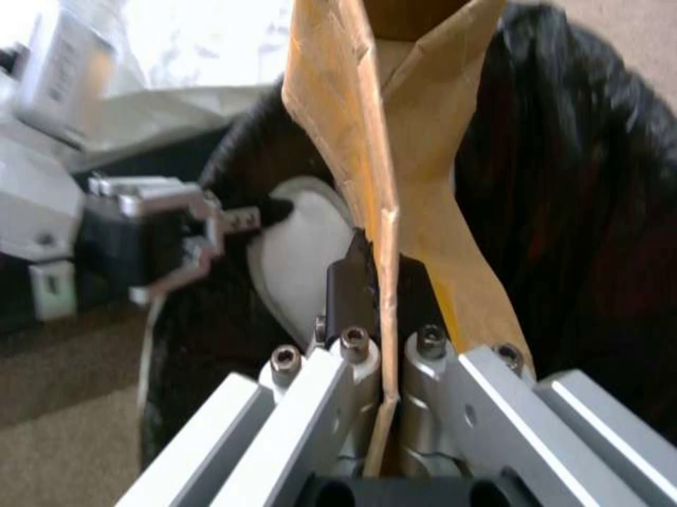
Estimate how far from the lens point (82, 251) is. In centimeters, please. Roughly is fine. Depth: 16 cm.
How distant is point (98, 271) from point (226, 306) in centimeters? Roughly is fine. ~8 cm
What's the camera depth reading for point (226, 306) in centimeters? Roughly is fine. I'd estimate 23 cm.
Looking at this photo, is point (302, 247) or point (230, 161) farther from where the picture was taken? point (302, 247)
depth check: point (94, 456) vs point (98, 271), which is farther Probably point (94, 456).
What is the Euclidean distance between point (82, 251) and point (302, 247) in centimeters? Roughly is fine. They're about 13 cm apart.
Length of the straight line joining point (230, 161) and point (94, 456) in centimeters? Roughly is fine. About 54 cm, straight-line.
